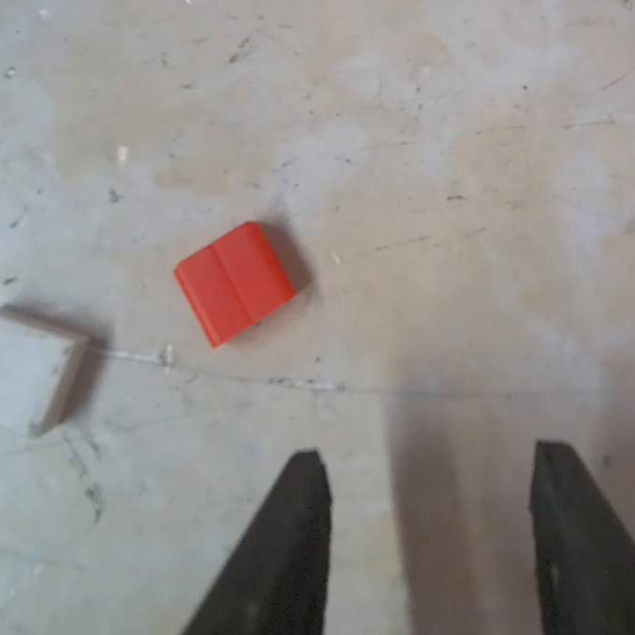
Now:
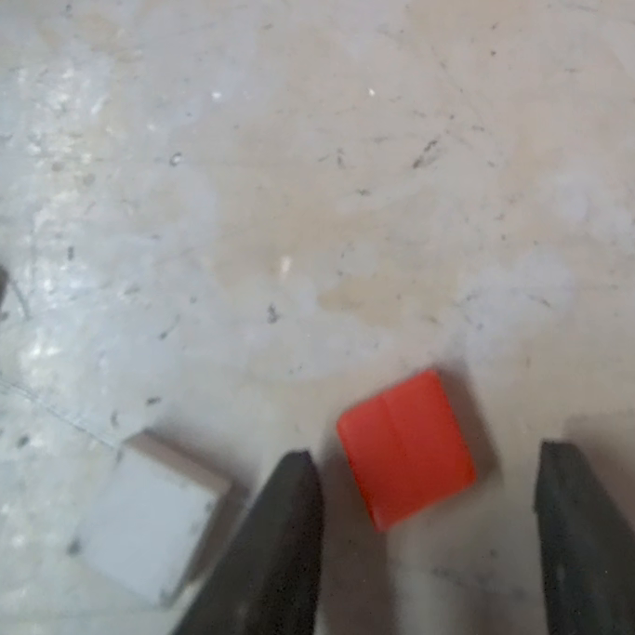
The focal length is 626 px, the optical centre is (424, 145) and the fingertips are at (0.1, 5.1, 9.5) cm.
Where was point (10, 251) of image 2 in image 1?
out of view
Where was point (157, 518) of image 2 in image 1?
[20, 367]
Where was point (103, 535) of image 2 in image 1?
out of view
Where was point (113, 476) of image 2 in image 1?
out of view
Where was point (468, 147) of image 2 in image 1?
[276, 41]
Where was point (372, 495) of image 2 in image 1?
[209, 322]
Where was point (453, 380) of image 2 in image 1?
[275, 230]
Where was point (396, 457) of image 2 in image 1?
[228, 293]
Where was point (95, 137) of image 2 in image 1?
out of view
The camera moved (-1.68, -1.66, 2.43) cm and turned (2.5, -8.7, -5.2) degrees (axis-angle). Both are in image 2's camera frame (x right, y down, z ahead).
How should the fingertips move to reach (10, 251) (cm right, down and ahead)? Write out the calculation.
Match in image 1: out of view, so can't triangulate
Depth by eye ≈ 10.8 cm
Right of the camera = (x − centre x) × depth / focal length = (10 − 424) × 10.8 / 626 = -7.1 cm
Down from the camera = (y − centre y) × depth / focal length = (251 − 145) × 10.8 / 626 = 1.8 cm
Offset = (right, down, depth) − fingertips = (-7.1, 1.8, 10.8) − (0.1, 5.1, 9.5) = (-7.2, -3.3, 1.3) cm
Would closing now pinch that exact spot? no
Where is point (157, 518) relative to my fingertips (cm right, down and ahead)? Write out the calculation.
Match in image 1: (20, 367)
Lens distortion: small
With the camera's turn undone = (20, 367) rotated by (-2.5, 8.7, 5.2) degrees = (121, 347)
Shift in y = 347 − 518 = -171 px
Pixels from centre = 347 − 145 = 202 px
Depth = (focal length × move down − pixels from centre × move ahead) / shift = (626 × (-1.66) − 202 × 2.43) / (-171) = (-1039.16 − 490.86) / (-171) = -1530.02 / (-171) = 8.9 cm
Right of the camera ≈ -3.8 cm
Down from the camera ≈ 5.0 cm
Offset = (right, down, depth) − fingertips = (-3.8, 5.0, 8.9) − (0.1, 5.1, 9.5) = (-3.9, -0.1, -0.6) cm
Would closing now pinch that exact spot? maybe
